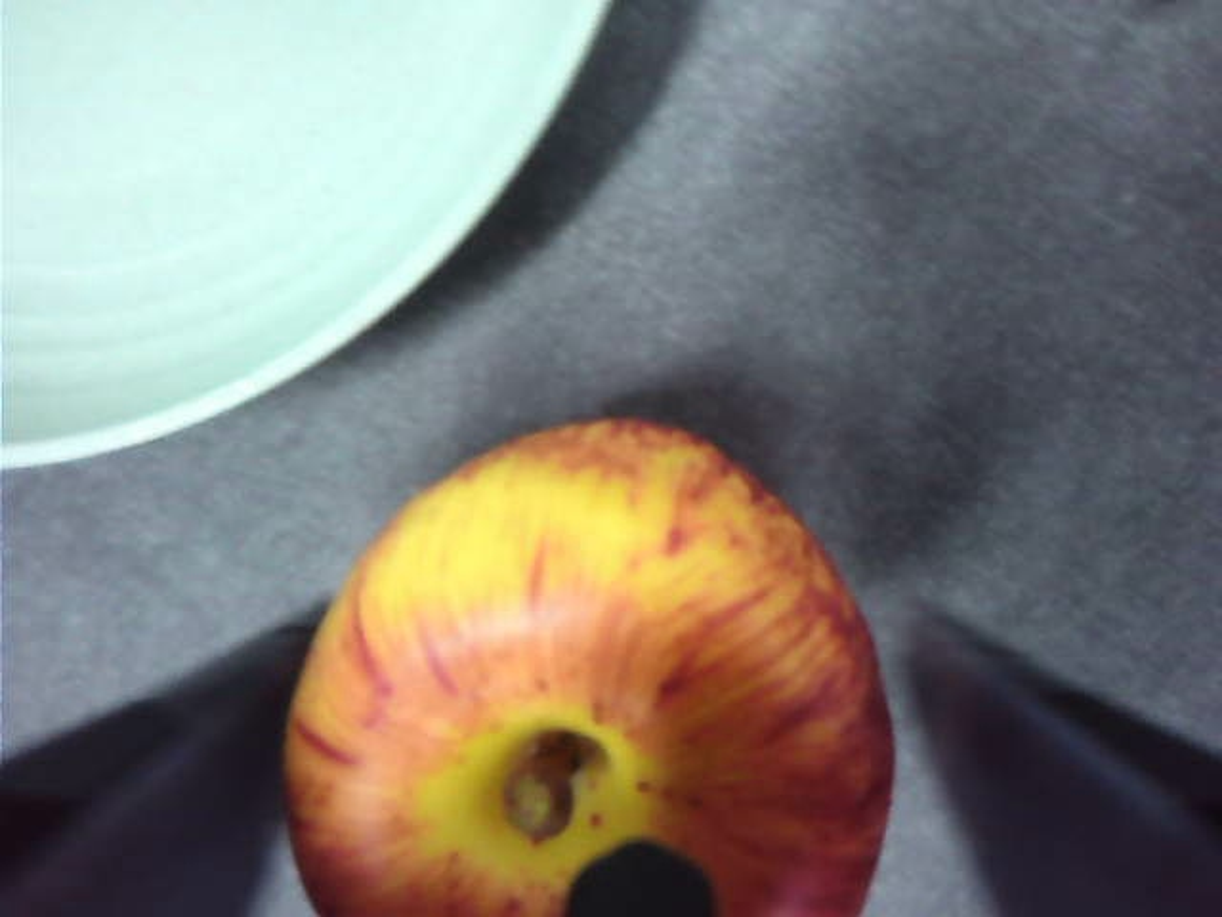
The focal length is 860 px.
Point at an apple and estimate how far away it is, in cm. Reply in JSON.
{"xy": [594, 633], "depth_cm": 8.2}
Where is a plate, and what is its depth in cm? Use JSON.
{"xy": [210, 190], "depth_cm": 14.0}
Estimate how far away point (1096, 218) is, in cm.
13.7
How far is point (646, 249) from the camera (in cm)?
14.1
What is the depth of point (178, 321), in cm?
13.6
